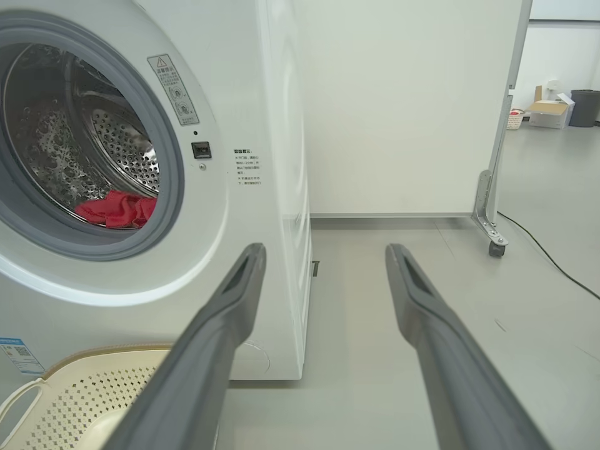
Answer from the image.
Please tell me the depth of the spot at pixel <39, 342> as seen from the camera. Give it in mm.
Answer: 544 mm
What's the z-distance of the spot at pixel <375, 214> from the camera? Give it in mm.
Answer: 1052 mm
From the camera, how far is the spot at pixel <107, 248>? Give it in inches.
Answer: 18.2 in
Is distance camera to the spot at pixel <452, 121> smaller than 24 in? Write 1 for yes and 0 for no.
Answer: 0
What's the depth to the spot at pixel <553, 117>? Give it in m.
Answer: 2.764 m
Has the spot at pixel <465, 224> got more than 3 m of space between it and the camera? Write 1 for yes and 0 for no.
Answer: 0
